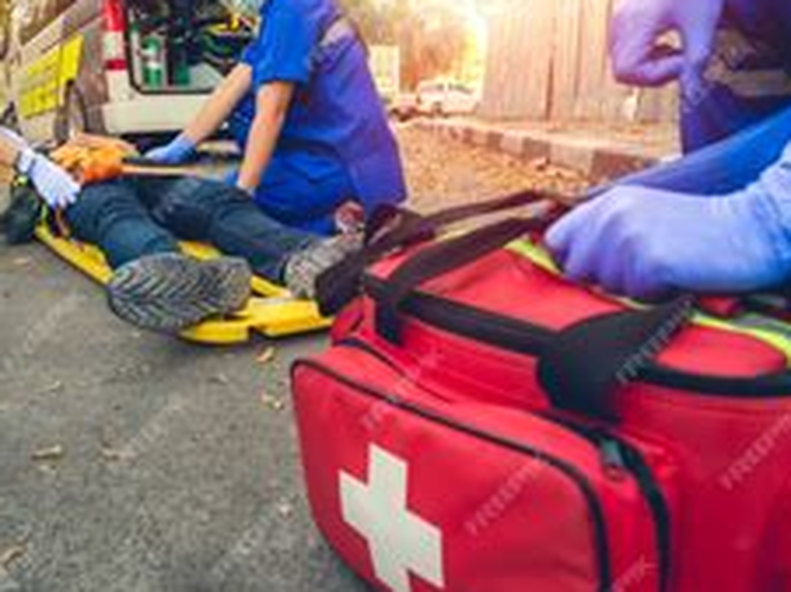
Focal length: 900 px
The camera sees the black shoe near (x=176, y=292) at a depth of 146.7 cm.
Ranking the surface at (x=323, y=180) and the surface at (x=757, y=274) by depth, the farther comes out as the surface at (x=323, y=180).
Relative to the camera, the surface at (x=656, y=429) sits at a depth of 65.8 cm.
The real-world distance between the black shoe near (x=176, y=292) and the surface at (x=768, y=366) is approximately 99.0 cm.
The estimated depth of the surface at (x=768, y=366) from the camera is 63.1 cm.
